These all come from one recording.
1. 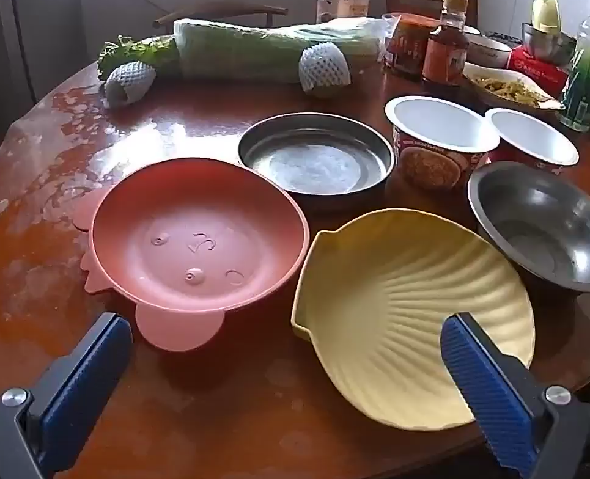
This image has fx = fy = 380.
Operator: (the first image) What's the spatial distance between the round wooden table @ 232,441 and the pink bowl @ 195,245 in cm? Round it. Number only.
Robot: 14
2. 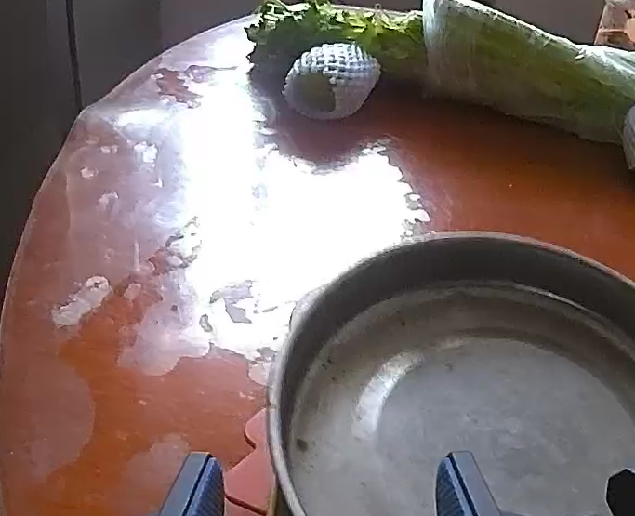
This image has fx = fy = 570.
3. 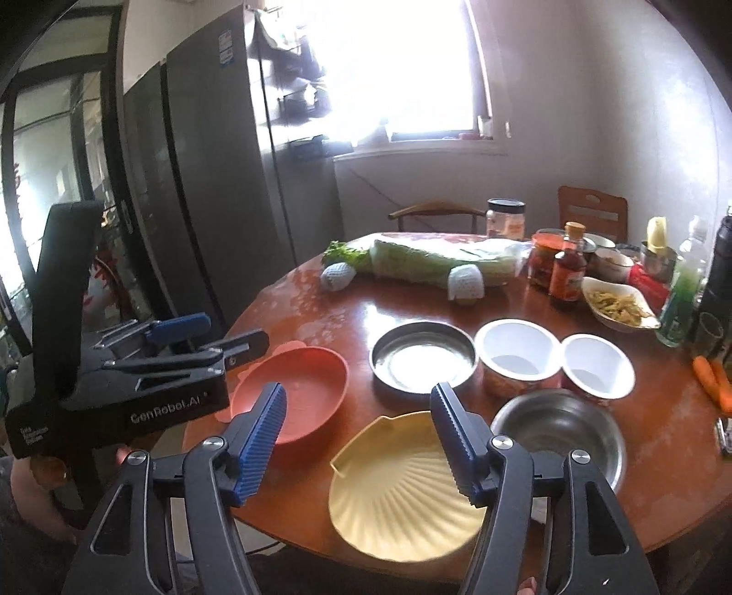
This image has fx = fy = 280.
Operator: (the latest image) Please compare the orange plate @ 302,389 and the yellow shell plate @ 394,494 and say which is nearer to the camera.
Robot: yellow shell plate
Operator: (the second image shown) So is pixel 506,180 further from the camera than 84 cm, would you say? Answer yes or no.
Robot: No
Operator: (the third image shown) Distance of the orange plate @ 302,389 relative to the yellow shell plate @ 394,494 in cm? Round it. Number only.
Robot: 18
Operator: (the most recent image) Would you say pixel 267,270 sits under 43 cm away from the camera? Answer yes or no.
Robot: No
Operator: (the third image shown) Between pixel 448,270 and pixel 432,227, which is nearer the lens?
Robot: pixel 448,270
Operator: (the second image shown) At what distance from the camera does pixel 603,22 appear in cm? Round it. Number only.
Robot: 57
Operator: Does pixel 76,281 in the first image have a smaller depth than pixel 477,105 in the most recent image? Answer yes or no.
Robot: Yes
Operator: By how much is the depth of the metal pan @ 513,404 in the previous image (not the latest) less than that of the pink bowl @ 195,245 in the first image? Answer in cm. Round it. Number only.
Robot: 10
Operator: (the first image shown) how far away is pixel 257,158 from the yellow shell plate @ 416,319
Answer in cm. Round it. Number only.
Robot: 20
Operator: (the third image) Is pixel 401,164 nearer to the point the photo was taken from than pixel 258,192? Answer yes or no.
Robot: No
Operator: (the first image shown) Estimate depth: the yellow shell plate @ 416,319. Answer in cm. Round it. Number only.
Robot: 22
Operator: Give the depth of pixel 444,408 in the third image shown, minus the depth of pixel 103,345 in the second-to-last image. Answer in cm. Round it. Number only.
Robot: -11
